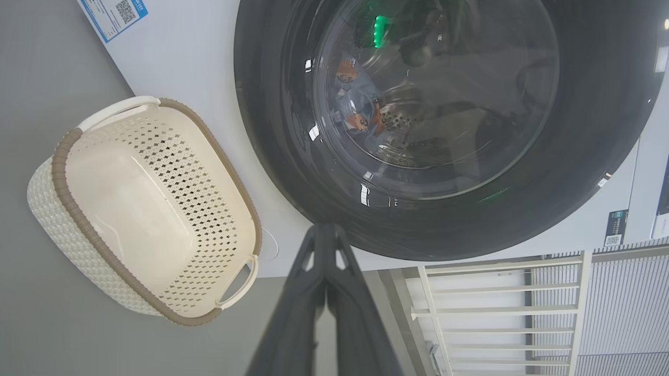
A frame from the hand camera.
Query: How far back from the lens is pixel (83, 28)? Report lengths in cm.
Result: 39.2
Query: So how far away from us is pixel (179, 80) in this picture? Report lengths in cm.
Result: 40.3
Query: Can you tell how far pixel (291, 93) is from the camera? Report lengths in cm.
Result: 35.1
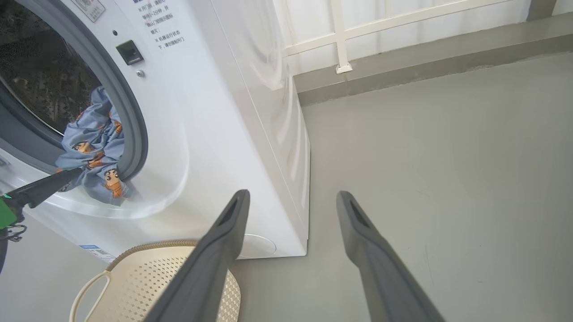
Query: How far back from the lens is the basket at pixel (134, 277)? Report lengths in cm.
Result: 45.7
Query: So how far away from us is the white washer at pixel (215, 112) in this picture? Report lengths in cm.
Result: 24.0
Query: Can you tell how far the white railing at pixel (339, 31) is from the camera? Report lengths in cm.
Result: 82.4
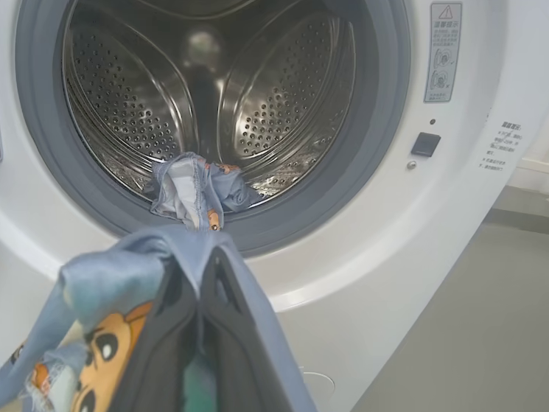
Query: How far back from the lens is the gasket at pixel (290, 227)? Report lengths in cm.
Result: 36.7
Query: So how far away from us is pixel (542, 314) in this picture? Report lengths in cm.
Result: 96.4
Query: Can you tell how far pixel (328, 169) is from the camera? Report lengths in cm.
Result: 36.6
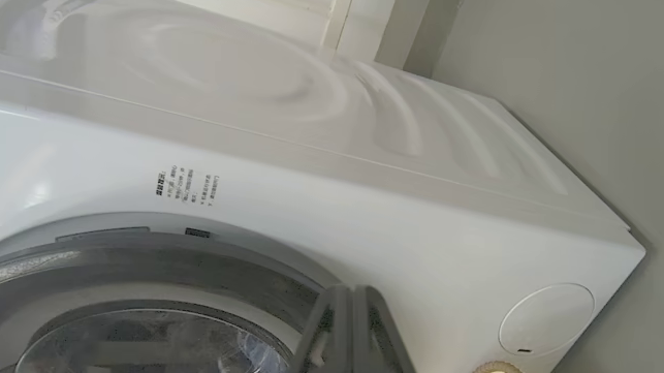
Query: How far back from the lens is pixel (161, 244)? Report lengths in cm.
Result: 36.5
Query: So how far away from us is pixel (150, 248) in this picture? Report lengths in cm.
Result: 36.1
Query: Can you tell how far pixel (102, 214) is from the camera? Report lengths in cm.
Result: 38.8
